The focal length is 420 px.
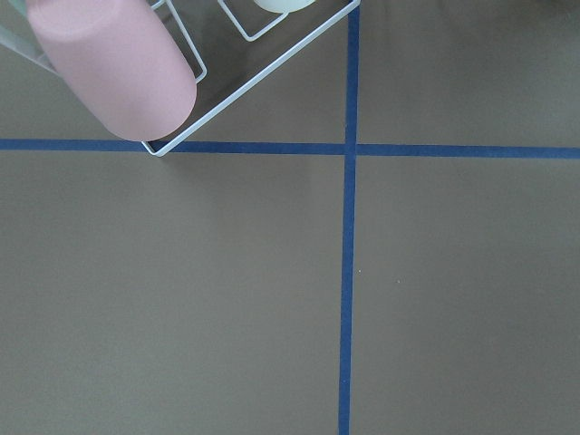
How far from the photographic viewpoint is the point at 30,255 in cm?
38.3

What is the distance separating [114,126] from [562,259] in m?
0.379

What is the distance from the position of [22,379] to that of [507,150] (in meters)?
0.483

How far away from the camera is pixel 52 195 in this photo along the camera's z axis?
14.97 inches

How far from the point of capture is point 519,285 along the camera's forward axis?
367mm

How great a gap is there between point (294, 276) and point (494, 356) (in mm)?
189

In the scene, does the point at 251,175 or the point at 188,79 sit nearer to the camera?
the point at 188,79

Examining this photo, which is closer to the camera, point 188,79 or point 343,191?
point 188,79

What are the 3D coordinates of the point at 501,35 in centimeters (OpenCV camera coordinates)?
(18.2, -15.9, 36.1)

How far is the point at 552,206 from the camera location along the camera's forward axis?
0.364 meters

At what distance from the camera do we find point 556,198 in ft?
1.193

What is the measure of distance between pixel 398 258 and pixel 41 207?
324mm

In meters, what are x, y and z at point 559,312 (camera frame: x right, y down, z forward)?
(0.235, 0.081, 0.367)

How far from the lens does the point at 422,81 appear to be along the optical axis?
1.198 ft

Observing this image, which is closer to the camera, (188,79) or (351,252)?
(188,79)

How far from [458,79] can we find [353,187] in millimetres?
129

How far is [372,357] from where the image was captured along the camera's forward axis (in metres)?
0.374

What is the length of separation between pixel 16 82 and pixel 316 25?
27.4cm

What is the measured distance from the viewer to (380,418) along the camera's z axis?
1.232ft

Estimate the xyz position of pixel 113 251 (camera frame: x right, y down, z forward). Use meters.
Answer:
(-0.159, 0.028, 0.380)

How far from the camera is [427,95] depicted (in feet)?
1.199
